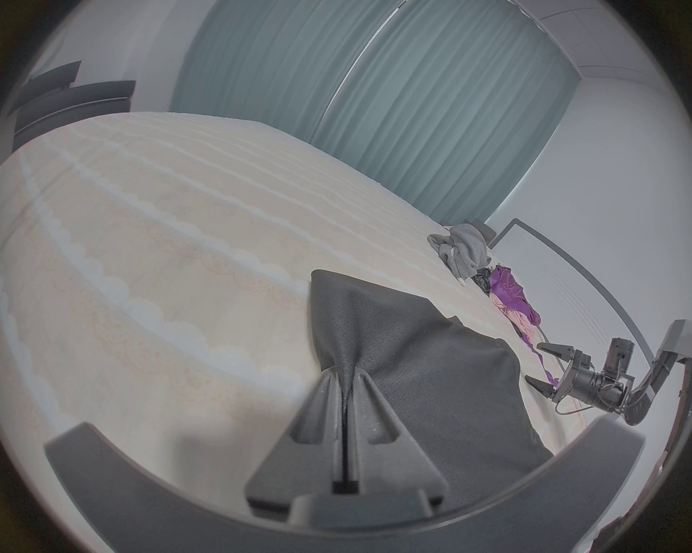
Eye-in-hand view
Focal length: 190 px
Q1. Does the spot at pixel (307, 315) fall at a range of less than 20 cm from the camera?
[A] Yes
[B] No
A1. [A] Yes

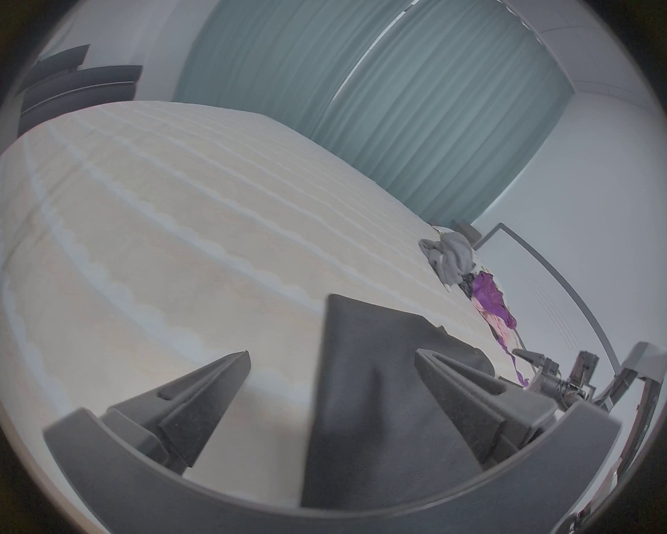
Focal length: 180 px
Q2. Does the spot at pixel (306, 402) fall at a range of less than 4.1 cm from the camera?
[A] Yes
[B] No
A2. [B] No

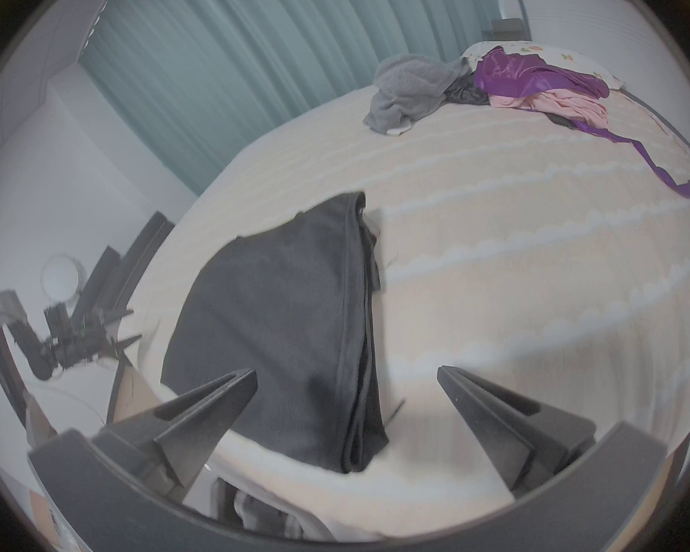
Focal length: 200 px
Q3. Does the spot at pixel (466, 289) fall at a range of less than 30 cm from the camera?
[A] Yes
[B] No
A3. [A] Yes

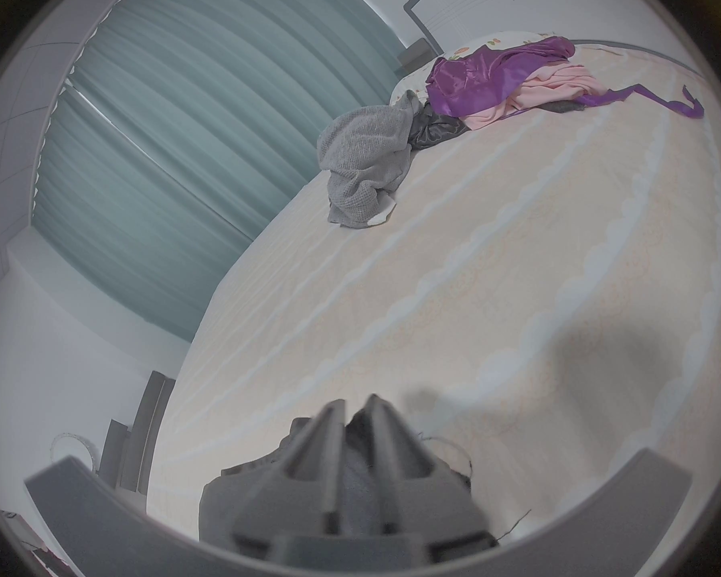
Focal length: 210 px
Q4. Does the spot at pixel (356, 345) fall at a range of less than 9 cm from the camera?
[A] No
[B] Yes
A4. [A] No

